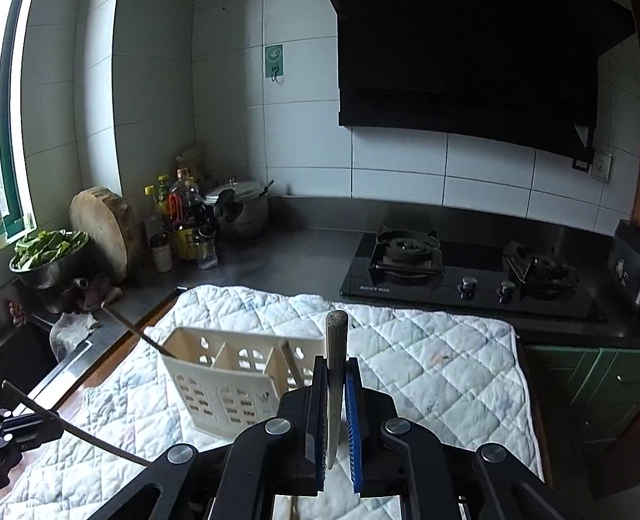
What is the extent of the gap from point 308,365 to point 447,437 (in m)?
0.212

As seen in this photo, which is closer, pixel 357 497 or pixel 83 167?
pixel 357 497

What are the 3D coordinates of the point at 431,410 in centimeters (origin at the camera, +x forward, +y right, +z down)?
(38.4, 15.7, 20.9)

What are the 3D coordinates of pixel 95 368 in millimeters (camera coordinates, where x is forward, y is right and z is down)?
(495, -465, 209)

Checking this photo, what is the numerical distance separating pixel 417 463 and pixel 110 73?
111.3 centimetres

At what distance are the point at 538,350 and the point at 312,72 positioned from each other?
3.529 ft

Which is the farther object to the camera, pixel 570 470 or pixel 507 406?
pixel 570 470

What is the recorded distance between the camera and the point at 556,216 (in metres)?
0.898

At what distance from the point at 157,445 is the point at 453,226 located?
40.98 inches

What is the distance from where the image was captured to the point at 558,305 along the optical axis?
0.634 m

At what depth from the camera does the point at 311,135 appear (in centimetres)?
105.2

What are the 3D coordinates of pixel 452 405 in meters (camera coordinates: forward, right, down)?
(0.389, 0.191, 0.208)

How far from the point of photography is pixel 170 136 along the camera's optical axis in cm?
101.1

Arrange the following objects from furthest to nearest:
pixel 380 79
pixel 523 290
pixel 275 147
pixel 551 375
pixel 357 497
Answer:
pixel 275 147 > pixel 380 79 > pixel 523 290 > pixel 551 375 > pixel 357 497

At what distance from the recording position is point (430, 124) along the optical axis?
0.870m

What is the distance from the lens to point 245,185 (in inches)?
40.45

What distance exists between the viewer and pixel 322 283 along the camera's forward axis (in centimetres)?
78.4

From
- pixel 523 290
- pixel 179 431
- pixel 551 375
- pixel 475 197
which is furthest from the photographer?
pixel 475 197

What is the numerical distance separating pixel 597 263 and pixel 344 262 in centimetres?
100.7

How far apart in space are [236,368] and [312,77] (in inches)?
38.57

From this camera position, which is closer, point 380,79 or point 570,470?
point 570,470

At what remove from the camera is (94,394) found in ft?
1.259

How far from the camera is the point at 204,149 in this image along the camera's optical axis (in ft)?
3.858
